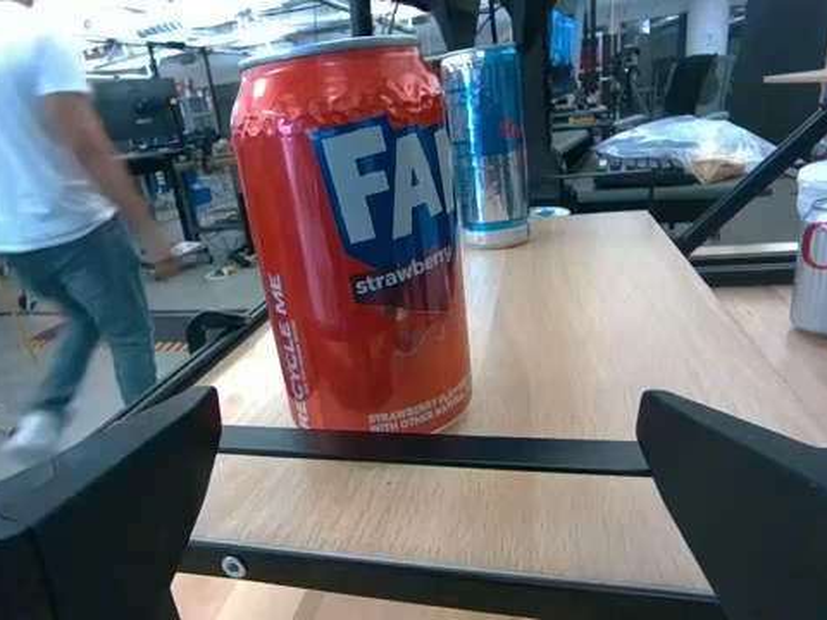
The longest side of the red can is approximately 114 mm.
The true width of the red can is 60 mm.
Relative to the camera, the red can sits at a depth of 155 mm.
